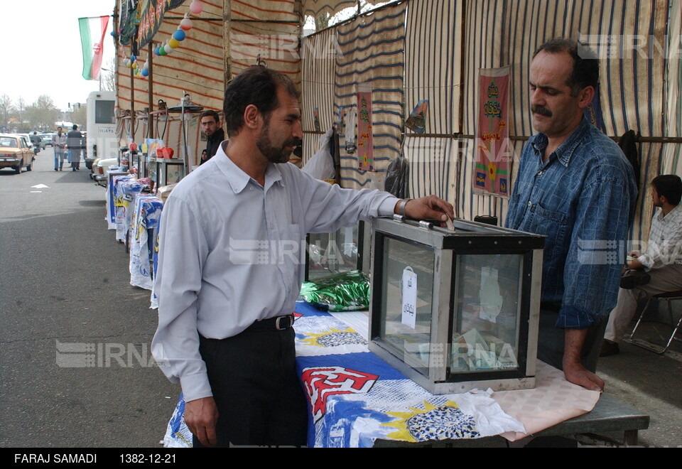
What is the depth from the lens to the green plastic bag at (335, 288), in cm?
295.5
